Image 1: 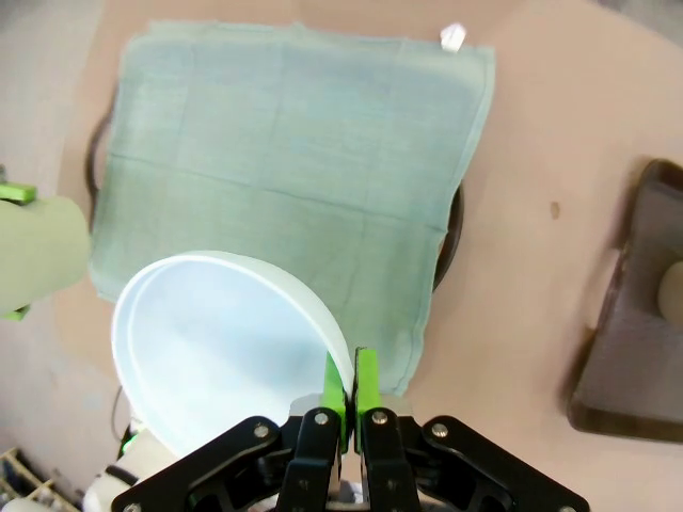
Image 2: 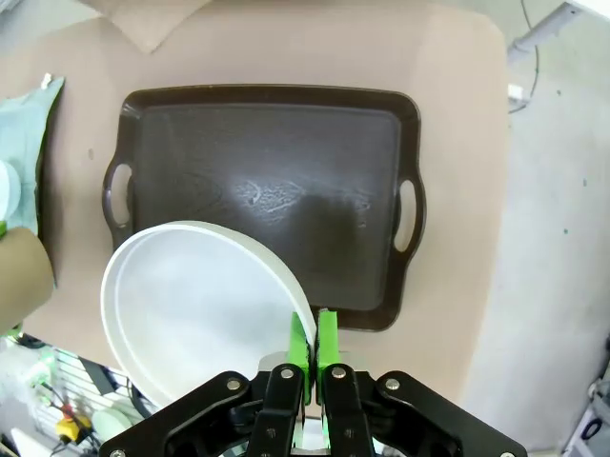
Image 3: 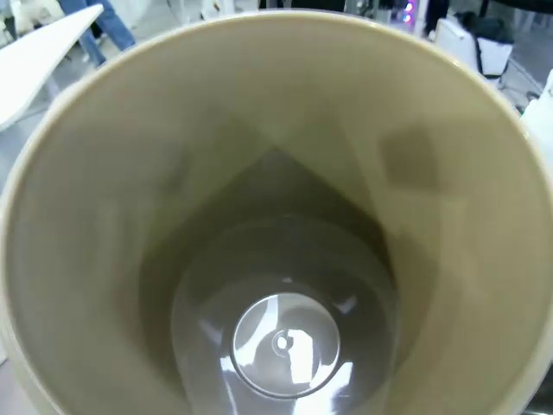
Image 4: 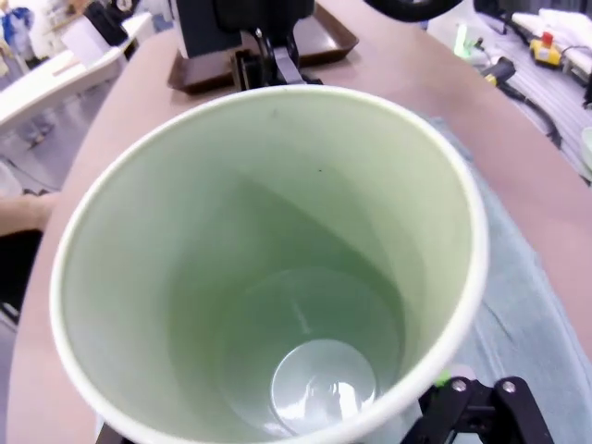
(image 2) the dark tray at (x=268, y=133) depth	42.4 centimeters
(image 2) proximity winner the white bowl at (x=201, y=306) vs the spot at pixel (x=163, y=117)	The white bowl at (x=201, y=306)
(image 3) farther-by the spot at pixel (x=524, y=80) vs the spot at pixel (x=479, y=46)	42.1 centimeters
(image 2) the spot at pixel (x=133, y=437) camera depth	7.5 centimeters
